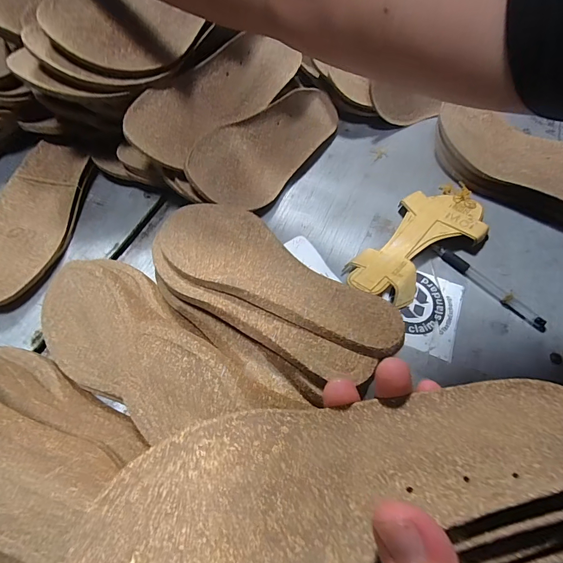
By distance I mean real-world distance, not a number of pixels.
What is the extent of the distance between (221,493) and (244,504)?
1.2 cm

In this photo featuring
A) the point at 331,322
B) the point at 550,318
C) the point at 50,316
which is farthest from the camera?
the point at 550,318

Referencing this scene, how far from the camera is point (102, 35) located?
0.300 meters

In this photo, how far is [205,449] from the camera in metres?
0.179

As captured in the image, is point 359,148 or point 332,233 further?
point 359,148

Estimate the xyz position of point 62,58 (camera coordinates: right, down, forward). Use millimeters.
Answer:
(-179, -182, 288)

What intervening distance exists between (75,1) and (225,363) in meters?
0.322

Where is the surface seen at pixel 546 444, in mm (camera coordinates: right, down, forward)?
(120, 74, 159)

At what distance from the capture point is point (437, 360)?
12.66 inches

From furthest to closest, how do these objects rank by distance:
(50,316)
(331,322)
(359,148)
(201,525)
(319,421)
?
(359,148) > (50,316) > (331,322) > (319,421) > (201,525)

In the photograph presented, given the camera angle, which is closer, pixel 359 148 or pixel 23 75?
pixel 23 75

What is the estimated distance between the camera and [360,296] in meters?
0.283

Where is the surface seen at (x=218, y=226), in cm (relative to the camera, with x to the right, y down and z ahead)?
(-5.5, -4.8, 30.7)

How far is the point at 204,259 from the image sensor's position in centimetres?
28.3

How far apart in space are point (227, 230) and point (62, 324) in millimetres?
157

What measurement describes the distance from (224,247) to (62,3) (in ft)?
0.782

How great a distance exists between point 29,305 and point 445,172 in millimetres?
486

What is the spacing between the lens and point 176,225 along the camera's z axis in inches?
12.56

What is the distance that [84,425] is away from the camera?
260mm

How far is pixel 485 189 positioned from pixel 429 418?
1.123 ft

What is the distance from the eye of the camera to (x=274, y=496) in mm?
165

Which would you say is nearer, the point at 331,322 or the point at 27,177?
the point at 331,322

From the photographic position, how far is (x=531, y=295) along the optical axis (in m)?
0.359
